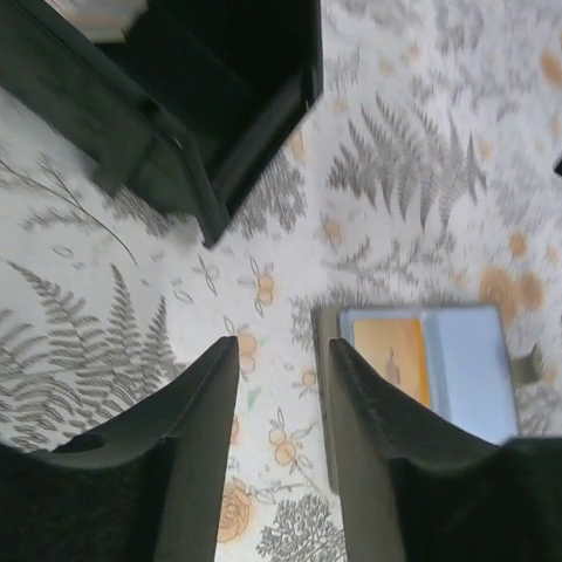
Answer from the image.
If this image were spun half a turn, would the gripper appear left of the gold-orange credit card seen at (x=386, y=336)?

No.

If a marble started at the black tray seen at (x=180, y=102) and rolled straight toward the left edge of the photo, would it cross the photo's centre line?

No.

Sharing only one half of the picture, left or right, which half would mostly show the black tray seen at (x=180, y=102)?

Left.

